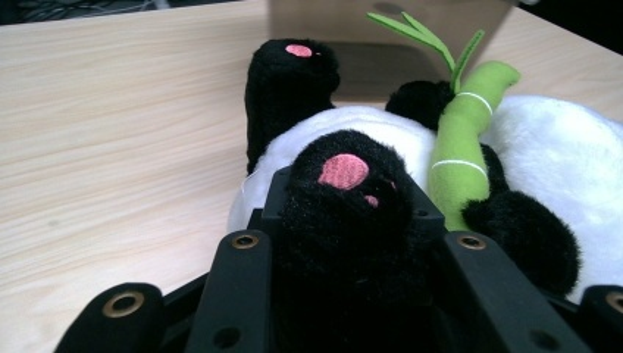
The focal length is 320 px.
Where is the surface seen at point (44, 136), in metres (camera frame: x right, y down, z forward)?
(-0.210, -0.032, 0.249)

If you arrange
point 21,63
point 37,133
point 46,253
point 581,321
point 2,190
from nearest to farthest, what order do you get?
point 581,321 → point 46,253 → point 2,190 → point 37,133 → point 21,63

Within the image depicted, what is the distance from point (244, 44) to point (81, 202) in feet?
0.81

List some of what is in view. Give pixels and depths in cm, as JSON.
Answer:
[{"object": "green bamboo stalk", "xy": [463, 147], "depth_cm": 10.7}]

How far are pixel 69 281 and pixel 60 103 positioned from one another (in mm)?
175

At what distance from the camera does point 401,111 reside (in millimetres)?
165

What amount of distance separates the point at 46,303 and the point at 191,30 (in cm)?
32.6

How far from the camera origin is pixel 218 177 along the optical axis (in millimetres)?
242

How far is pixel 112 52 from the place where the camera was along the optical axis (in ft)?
1.10

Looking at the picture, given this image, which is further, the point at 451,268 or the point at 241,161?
the point at 241,161

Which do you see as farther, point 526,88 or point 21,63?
point 526,88

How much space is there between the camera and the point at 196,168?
9.66 inches

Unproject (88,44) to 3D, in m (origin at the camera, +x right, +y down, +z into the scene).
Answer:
(-0.240, -0.142, 0.341)

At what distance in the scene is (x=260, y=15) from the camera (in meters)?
0.43

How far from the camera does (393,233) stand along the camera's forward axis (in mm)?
72

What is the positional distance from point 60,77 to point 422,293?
36.7cm

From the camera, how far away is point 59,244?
0.19 meters

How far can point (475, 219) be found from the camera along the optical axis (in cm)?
8.8
